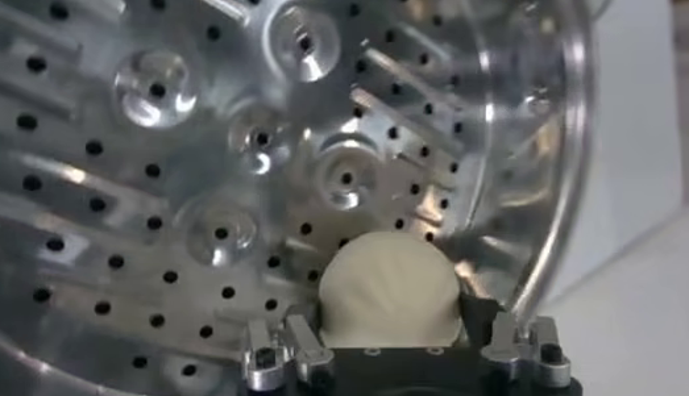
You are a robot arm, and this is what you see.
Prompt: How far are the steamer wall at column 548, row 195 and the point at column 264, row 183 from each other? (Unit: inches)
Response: 5.9 inches

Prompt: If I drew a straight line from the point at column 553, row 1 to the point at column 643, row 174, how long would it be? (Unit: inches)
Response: 19.2 inches

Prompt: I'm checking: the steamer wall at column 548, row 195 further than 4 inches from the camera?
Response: yes

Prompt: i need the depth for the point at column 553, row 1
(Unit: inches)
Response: 7.6 inches

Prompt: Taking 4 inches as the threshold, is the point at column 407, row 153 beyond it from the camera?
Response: yes

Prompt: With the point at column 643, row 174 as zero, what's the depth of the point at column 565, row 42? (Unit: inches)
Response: -14.4 inches

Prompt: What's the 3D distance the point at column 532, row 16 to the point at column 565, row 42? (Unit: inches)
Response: 0.9 inches

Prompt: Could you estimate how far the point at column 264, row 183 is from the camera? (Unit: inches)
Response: 8.6 inches

